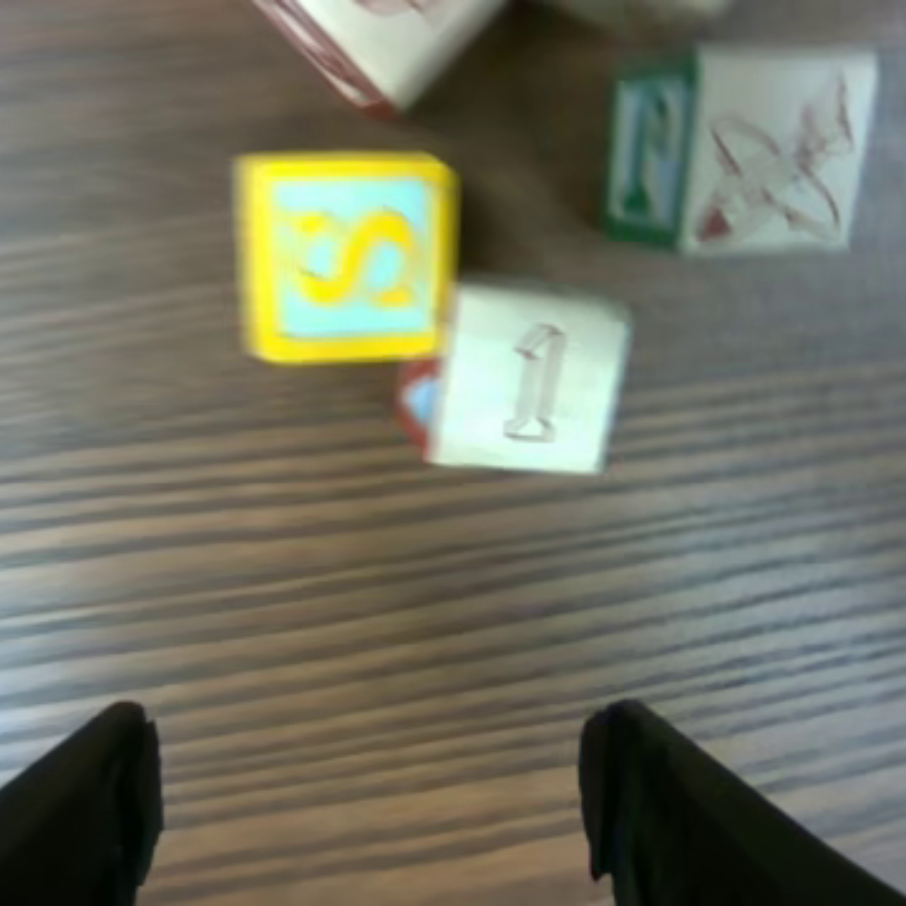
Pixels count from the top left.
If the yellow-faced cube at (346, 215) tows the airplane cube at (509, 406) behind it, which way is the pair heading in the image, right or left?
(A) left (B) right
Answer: (A)
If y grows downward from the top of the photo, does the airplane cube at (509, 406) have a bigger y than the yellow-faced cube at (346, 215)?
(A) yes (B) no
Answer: (A)
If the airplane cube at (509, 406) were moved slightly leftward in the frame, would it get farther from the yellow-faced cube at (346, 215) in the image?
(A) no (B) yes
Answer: (A)
